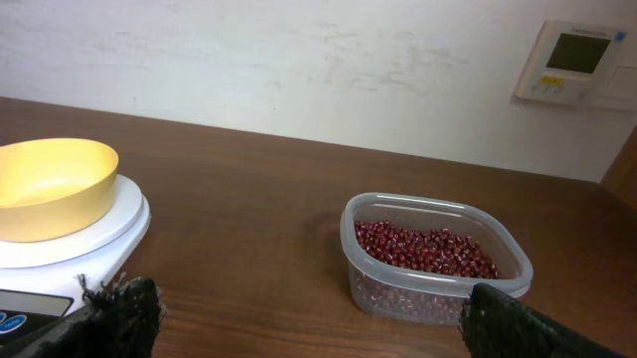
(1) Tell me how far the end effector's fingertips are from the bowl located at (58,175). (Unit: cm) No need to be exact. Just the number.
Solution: 35
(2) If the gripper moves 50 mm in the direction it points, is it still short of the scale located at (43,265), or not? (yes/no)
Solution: yes
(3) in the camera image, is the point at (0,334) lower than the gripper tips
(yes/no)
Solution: yes
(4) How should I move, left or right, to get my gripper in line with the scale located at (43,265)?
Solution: left
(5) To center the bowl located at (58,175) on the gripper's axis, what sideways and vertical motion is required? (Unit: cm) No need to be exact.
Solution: left by 27; down by 6
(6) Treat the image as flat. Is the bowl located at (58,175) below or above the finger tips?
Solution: above
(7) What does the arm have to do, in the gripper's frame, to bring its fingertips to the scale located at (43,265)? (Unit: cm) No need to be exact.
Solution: left by 22; down by 10; forward by 13
